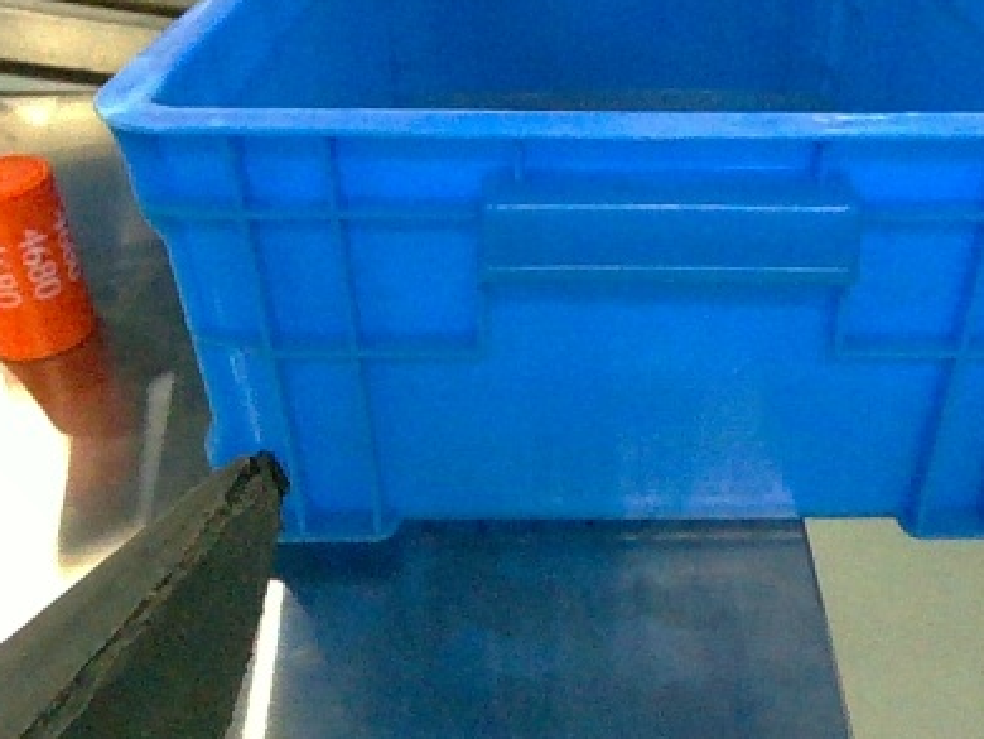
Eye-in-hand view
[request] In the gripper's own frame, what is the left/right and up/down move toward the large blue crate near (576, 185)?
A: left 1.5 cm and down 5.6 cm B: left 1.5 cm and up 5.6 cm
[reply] A
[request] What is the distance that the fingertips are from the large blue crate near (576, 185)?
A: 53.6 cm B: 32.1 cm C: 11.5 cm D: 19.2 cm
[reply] D
